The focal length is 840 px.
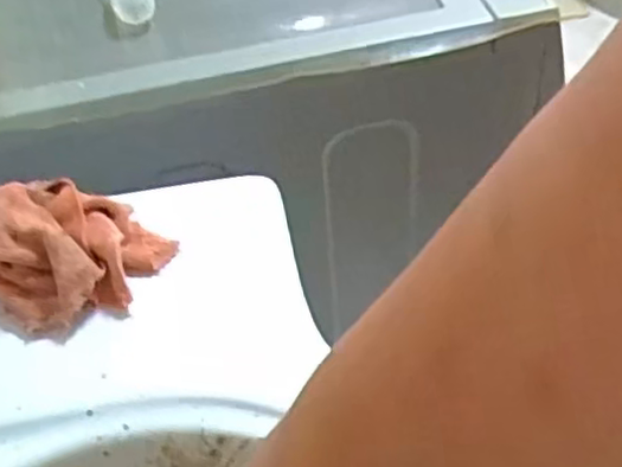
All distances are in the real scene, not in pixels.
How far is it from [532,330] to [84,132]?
480 millimetres

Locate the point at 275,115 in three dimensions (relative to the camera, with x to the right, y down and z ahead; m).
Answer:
(-0.027, -0.091, 0.642)

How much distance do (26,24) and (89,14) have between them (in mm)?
55

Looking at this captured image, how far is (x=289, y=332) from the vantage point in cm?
48.3

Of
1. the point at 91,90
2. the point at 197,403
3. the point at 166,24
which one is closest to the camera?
the point at 197,403

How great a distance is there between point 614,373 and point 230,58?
1.584 ft

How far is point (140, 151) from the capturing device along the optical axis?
64.4 cm

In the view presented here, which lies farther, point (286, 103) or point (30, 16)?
point (30, 16)

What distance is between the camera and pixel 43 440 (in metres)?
0.44

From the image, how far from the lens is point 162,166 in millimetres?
663

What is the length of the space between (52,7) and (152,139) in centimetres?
17.0

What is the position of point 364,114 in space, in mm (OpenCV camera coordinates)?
(42, -94, 662)

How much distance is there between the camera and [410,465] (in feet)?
0.76

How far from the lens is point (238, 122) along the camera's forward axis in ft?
2.10

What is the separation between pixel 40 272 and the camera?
47.5 centimetres

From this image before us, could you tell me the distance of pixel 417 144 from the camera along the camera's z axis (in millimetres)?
718

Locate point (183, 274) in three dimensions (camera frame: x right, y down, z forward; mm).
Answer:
(-78, 25, 512)

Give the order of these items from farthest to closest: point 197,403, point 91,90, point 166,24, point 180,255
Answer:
1. point 166,24
2. point 91,90
3. point 180,255
4. point 197,403

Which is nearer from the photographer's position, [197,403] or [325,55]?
[197,403]

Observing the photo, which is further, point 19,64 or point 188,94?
point 19,64

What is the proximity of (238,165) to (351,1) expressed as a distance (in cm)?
15.9

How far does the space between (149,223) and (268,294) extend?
0.296 feet

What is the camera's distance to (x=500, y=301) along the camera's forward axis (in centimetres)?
20.9
